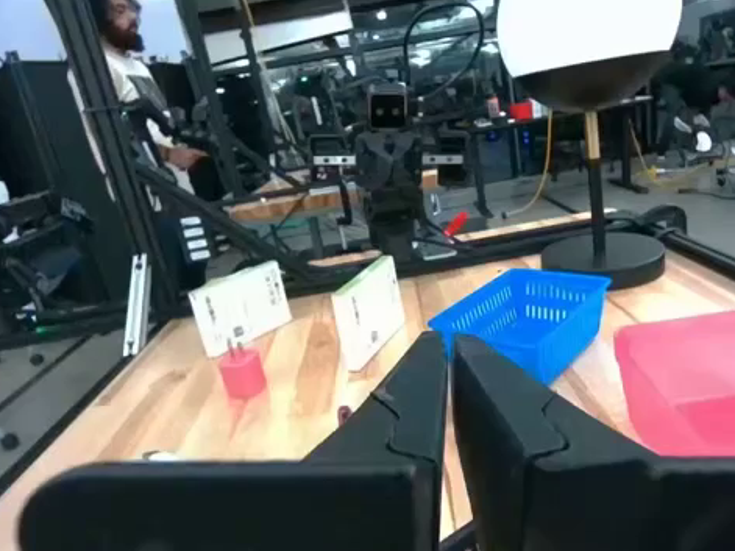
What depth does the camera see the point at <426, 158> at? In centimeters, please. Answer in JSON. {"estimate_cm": 60.7}
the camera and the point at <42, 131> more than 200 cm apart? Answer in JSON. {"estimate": true}
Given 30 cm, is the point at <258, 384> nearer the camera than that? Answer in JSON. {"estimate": false}
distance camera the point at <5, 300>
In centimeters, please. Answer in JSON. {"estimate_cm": 79.9}
